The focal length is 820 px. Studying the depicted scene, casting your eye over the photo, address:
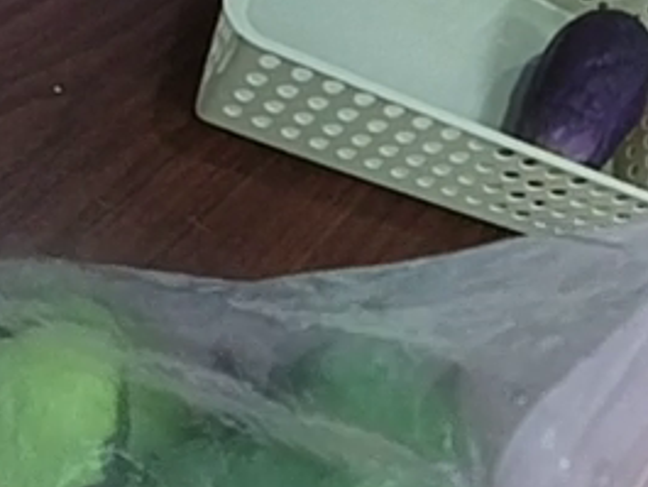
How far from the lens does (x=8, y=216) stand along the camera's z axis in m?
0.335

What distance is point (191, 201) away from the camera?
37.6 cm

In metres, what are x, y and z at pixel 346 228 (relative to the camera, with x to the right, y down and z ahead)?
(0.011, -0.007, 0.407)

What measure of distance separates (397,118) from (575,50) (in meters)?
0.155

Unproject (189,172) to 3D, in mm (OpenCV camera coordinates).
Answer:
(-63, -32, 381)

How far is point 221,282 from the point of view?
0.342 m

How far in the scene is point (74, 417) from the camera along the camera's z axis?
8.00 inches

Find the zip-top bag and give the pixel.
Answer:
[629,331]

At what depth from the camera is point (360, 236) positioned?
0.408 meters

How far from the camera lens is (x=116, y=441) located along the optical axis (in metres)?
0.204

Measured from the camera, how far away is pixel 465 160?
15.08 inches

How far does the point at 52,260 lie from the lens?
0.331 metres

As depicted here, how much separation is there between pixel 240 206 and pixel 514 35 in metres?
0.236

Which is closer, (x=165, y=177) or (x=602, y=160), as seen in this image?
(x=165, y=177)

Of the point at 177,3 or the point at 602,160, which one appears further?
the point at 602,160

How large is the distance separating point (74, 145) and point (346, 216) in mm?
136

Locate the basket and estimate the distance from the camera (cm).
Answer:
(387, 111), 35.4 cm

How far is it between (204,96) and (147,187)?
0.048 metres

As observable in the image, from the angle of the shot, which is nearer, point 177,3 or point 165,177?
point 165,177
